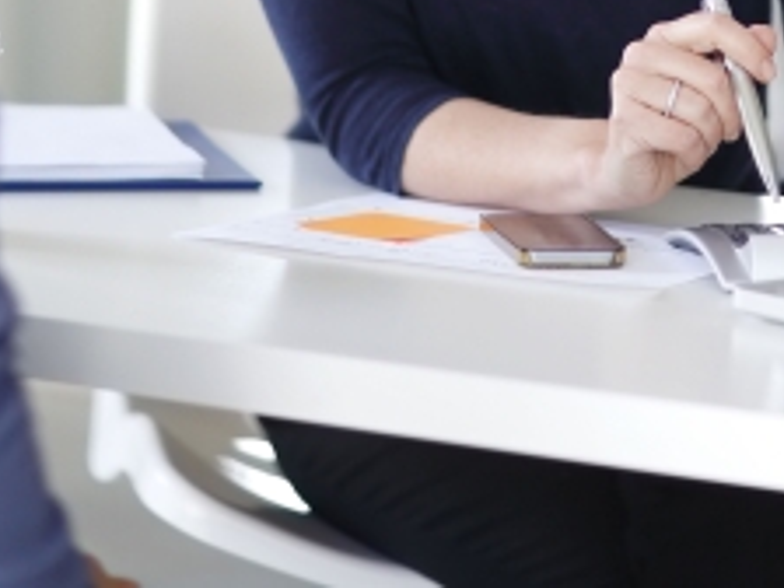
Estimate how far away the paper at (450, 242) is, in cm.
361.2
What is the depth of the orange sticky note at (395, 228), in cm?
364.9
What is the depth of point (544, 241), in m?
3.587
